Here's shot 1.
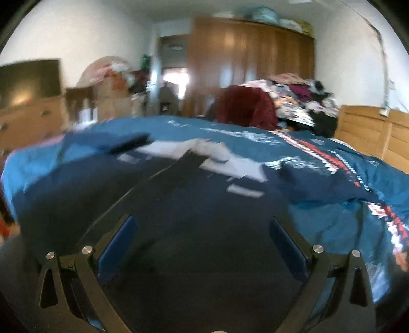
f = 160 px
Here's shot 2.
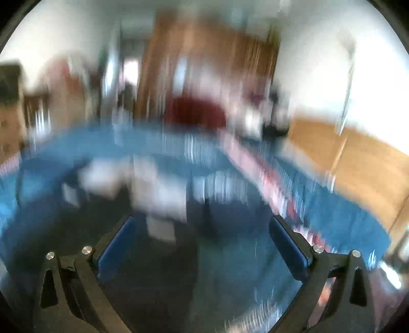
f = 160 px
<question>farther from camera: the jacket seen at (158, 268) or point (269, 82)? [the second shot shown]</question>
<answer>Point (269, 82).</answer>
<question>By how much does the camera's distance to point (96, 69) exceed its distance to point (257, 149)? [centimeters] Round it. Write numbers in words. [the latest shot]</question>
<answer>Forty-seven centimetres.</answer>
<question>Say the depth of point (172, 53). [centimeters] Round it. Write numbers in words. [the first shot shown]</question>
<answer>Two hundred forty-two centimetres.</answer>
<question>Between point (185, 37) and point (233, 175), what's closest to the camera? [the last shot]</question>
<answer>Point (233, 175).</answer>
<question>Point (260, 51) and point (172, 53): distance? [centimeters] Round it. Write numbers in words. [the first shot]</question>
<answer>One hundred sixty-nine centimetres.</answer>
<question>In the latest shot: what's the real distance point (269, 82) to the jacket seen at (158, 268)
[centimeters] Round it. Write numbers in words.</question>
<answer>Two hundred thirty-nine centimetres.</answer>
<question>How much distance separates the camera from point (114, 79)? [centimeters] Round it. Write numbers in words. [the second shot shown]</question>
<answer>Two hundred one centimetres.</answer>
